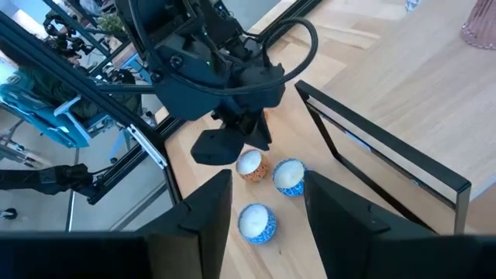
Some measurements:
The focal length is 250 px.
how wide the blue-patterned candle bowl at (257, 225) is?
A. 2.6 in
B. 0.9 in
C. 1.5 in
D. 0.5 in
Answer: A. 2.6 in
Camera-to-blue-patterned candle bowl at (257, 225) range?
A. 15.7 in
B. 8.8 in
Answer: A. 15.7 in
